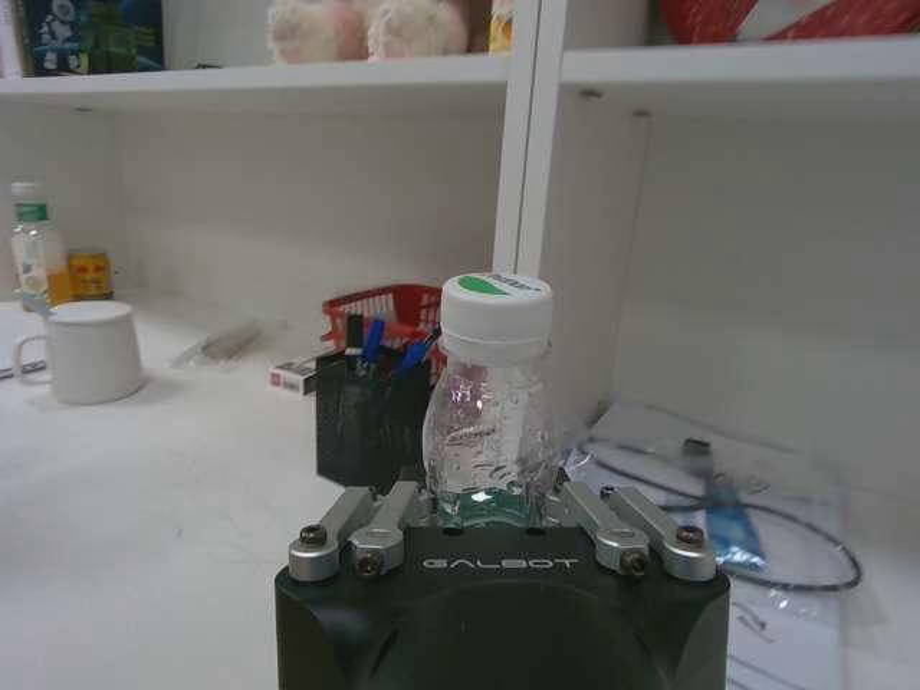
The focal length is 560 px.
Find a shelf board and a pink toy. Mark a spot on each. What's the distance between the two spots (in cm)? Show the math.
Shelf board: at (864, 79), depth ≈ 28.9 cm
Pink toy: at (331, 29), depth ≈ 51.2 cm
Offset in the image plane ≈ 35.9 cm
Depth offset = 51.2 − 28.9 = 22.3 cm
Distance = √(offset in the image plane² + depth offset²) = √(35.9² + 22.3²) = 42.3 cm
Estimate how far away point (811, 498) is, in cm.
47.2
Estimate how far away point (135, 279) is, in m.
1.138
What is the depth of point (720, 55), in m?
0.314
